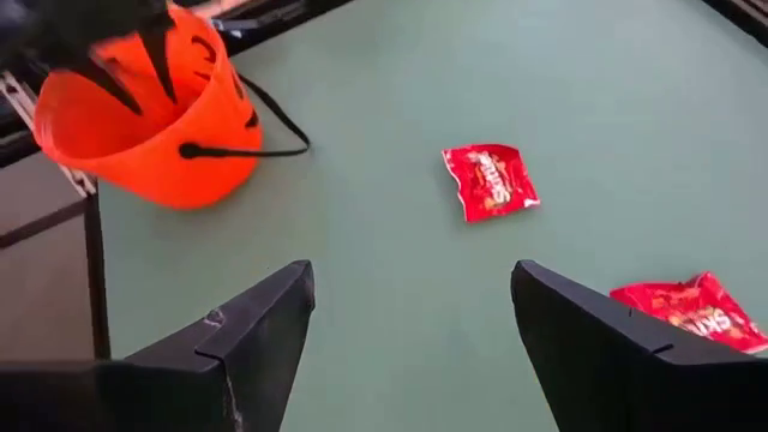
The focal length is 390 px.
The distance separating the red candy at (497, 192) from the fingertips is 0.285 m.
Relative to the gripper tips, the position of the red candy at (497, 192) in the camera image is higher.
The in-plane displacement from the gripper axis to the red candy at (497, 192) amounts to 0.099 m right and 0.054 m down.
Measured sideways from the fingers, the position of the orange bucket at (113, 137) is 0.292 m left.
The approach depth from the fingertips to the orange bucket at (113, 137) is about 0.310 m.
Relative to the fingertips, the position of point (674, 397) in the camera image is lower.
